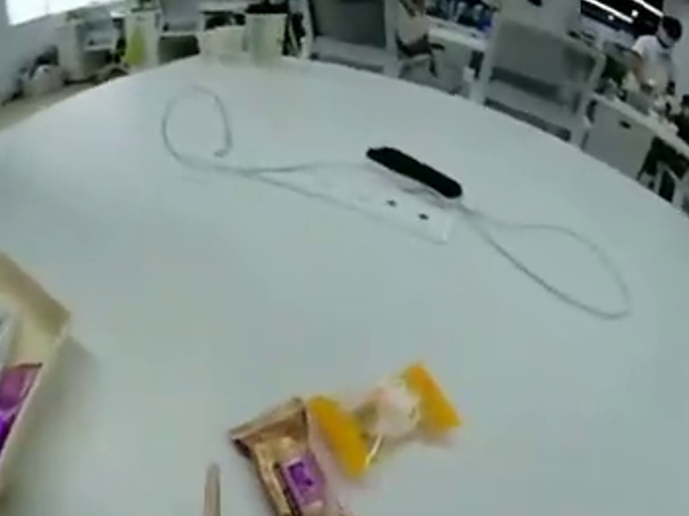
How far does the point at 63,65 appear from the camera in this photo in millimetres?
3485

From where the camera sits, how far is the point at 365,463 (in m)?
0.176

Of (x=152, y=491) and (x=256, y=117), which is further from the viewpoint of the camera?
(x=256, y=117)

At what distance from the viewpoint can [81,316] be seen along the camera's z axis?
235 mm

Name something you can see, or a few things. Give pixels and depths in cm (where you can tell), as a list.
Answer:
- cable (483, 231)
- yellow packet (384, 414): 19.6 cm
- brown-and-purple packet (294, 481): 16.0 cm
- power strip (420, 215): 39.1 cm
- white desk (621, 448): 22.0 cm

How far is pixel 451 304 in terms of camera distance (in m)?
0.298

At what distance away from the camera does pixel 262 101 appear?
0.618 meters

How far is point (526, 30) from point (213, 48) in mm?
1155

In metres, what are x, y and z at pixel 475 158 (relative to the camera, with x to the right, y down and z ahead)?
(0.183, -0.142, 0.551)

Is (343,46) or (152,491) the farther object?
(343,46)

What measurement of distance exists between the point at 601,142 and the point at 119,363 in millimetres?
2624

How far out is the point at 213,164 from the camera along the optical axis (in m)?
0.423

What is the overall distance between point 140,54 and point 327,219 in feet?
12.637

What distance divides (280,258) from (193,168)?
17.9 cm

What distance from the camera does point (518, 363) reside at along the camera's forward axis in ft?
0.863

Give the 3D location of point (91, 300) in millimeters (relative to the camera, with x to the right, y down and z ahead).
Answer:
(-172, 23, 247)

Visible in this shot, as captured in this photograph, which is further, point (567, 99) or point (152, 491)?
point (567, 99)

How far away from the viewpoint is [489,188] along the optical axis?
478 millimetres
